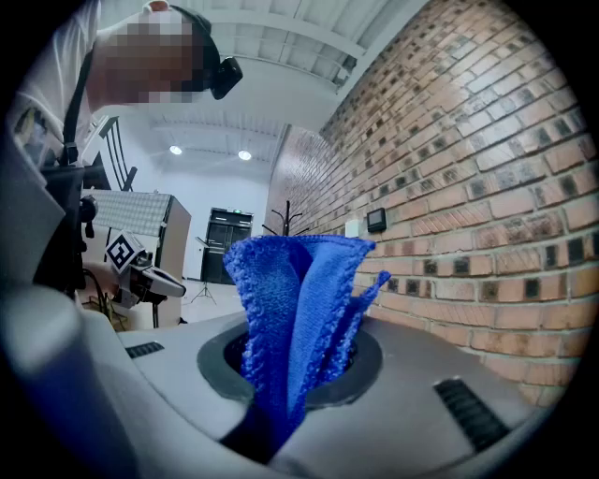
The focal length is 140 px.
camera to the panel located at (375,220) longer than camera to the point at (413,271)?

yes

Camera distance of the point at (219,270) (metres)?

approximately 5.186 meters

how far between the panel located at (375,220) and the point at (219,270)
Answer in metres.

approximately 6.032 meters

Camera distance of the point at (371,170) (metres)?

approximately 0.589 meters

What is the depth value of the point at (252,121) (metres)?

approximately 3.690 meters

